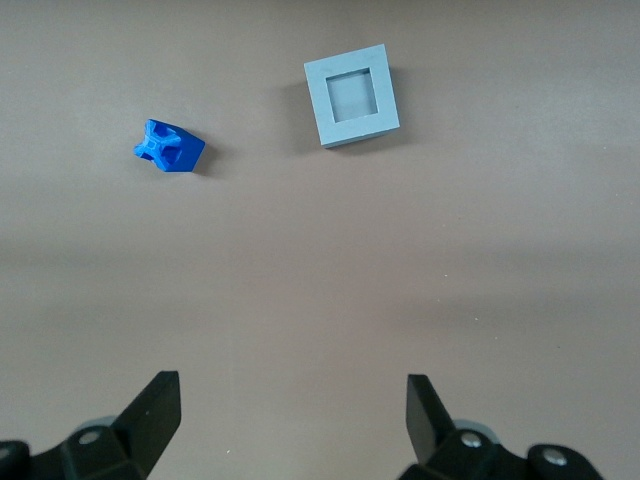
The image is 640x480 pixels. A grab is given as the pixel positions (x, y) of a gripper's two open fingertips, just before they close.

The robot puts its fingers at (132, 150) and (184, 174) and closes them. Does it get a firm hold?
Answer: Yes

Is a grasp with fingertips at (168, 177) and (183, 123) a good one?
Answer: Yes

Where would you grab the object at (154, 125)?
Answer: [[163, 108], [172, 183]]

